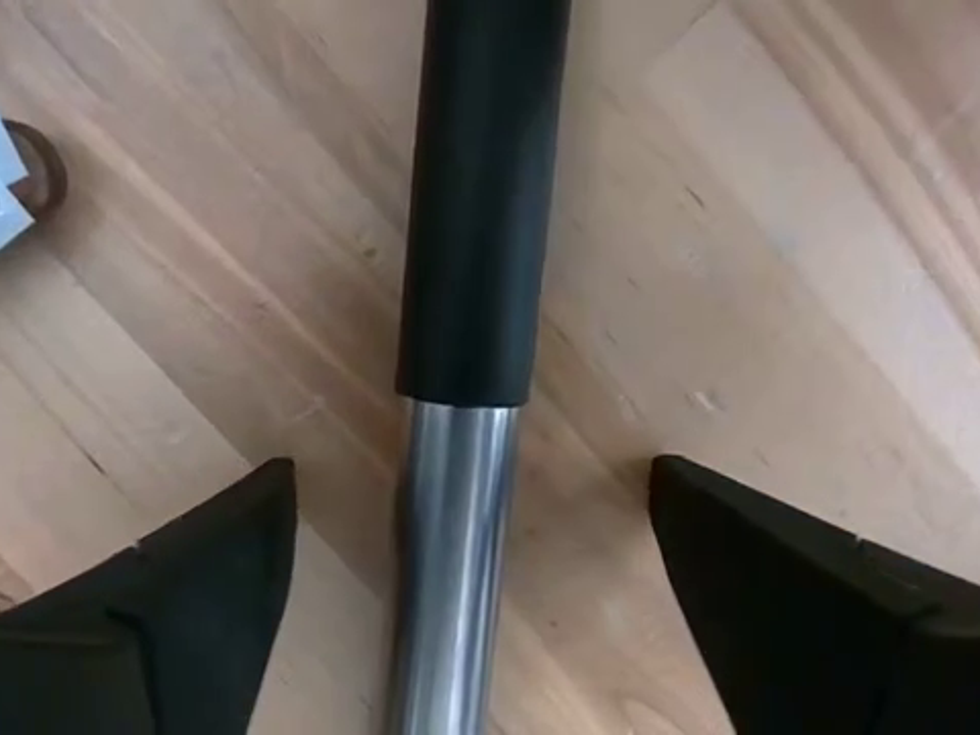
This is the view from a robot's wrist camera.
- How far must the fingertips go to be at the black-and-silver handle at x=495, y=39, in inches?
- ~2.6 inches
